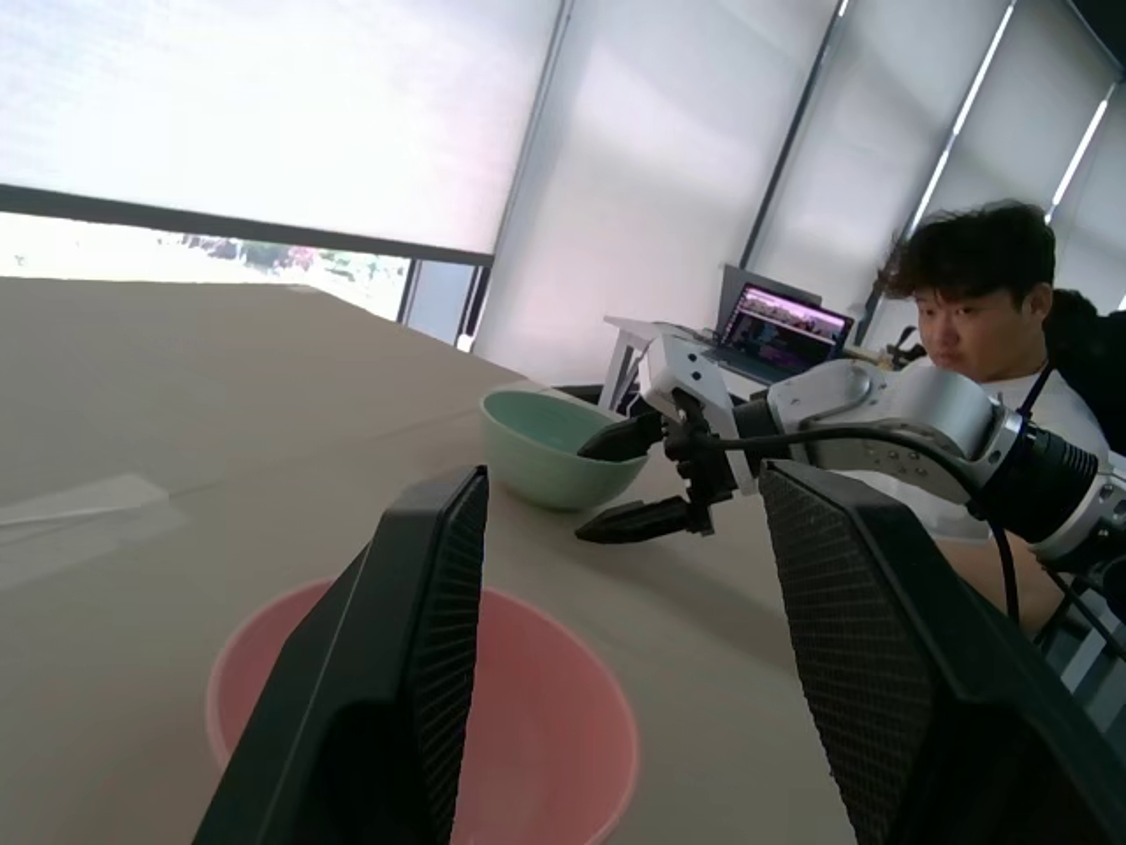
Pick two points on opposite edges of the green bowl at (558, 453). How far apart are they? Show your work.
Real span ~ 11.3 cm
Edge pixels: (484, 434), (637, 474)
Apparent span = sqrt((637 - 484)**2 + (474 - 434)**2) = 158 px
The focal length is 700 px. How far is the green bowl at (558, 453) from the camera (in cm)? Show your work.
Depth = focal length * real span / apparent span = 700 * 11.3 / 158 = 50.1 cm
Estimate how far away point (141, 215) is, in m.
0.856
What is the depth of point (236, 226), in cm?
95.7
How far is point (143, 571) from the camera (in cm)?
31.9
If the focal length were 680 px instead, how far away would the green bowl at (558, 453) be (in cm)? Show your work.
Depth = focal length * real span / apparent span = 680 * 11.3 / 158 = 48.6 cm
